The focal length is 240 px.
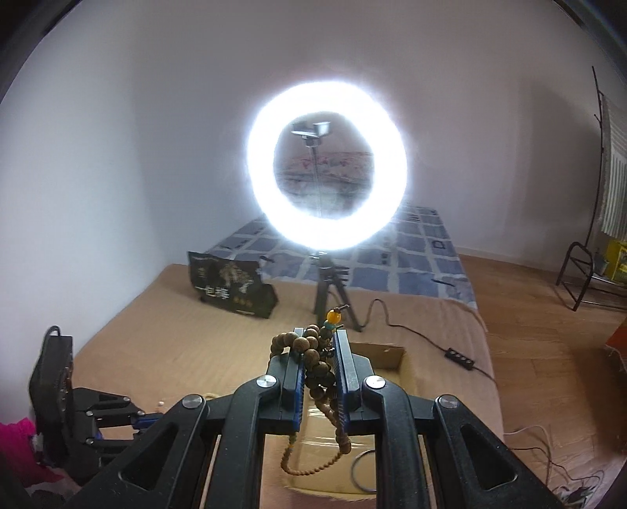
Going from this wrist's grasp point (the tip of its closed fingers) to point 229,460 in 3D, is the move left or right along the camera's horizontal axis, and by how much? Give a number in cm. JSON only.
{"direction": "left", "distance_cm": 2.2}

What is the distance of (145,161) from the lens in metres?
0.562

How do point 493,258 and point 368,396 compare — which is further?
point 493,258

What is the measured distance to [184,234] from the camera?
0.811 m

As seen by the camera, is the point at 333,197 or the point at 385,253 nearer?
the point at 333,197

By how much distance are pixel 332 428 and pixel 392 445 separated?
334 mm

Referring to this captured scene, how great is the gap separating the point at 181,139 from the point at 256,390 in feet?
3.020

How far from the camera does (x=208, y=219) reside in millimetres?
928

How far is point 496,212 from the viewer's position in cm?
128.8

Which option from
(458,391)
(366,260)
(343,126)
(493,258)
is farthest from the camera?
(493,258)

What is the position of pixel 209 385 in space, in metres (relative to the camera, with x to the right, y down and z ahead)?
(-0.201, 0.213, 0.389)

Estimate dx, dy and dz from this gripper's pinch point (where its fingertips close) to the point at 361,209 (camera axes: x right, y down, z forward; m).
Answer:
(0.065, -0.127, 0.204)

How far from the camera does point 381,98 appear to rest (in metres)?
1.169

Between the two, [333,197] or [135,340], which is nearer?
[333,197]

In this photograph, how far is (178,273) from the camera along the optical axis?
2.373 ft

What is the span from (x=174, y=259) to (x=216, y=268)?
1.217 ft

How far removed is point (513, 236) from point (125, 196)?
215.7 centimetres

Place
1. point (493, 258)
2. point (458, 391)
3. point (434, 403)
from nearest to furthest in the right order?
point (434, 403) → point (458, 391) → point (493, 258)

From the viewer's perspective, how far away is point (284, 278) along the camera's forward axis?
72.3 centimetres

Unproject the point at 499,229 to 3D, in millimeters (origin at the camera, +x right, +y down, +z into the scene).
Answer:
(1310, -308, 1331)

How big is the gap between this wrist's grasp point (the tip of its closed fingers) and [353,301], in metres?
0.487

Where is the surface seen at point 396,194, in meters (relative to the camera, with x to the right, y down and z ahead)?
(0.110, -0.106, 0.300)

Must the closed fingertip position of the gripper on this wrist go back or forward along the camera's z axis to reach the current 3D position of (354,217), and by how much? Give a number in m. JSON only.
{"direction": "forward", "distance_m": 0.217}

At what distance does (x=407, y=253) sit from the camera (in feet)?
2.795

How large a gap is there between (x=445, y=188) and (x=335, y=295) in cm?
123.9

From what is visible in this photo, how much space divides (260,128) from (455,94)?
4.809ft

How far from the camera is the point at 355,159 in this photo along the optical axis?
1.004ft
